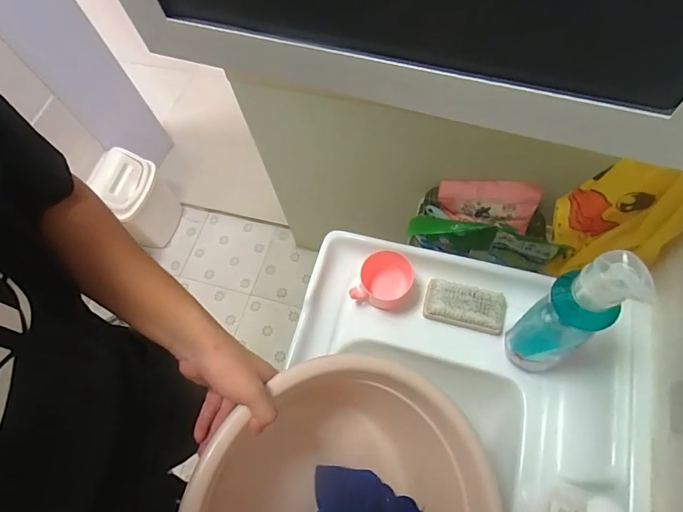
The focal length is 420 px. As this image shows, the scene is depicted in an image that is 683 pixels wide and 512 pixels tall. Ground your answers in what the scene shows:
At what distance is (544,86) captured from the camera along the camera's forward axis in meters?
0.33

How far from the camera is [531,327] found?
53.5 centimetres

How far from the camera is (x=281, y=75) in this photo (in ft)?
1.42

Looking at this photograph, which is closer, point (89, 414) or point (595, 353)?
point (89, 414)

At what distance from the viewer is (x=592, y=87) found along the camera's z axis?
1.066ft

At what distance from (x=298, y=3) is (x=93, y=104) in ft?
5.32

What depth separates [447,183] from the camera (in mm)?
997

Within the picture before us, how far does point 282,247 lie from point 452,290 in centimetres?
107.6

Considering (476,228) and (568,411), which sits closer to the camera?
(568,411)

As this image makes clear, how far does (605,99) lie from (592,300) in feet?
0.63

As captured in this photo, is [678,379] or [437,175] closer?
[678,379]

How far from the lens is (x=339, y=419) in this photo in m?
0.59

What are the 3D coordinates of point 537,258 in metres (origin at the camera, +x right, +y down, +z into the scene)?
(0.349, 0.004, 0.748)

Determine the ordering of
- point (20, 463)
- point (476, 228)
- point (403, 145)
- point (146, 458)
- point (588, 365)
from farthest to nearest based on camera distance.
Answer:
point (403, 145)
point (476, 228)
point (588, 365)
point (146, 458)
point (20, 463)

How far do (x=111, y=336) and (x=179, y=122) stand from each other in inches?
63.29

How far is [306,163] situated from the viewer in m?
1.07

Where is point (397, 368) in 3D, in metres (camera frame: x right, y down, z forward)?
(0.065, 0.132, 0.490)

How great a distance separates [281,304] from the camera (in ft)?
5.04

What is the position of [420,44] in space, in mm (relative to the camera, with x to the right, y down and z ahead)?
(65, -175, 348)

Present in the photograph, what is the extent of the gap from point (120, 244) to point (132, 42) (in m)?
1.89

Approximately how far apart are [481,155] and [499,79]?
59.7cm

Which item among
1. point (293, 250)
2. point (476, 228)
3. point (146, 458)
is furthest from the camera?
point (293, 250)

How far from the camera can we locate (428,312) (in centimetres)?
63.0
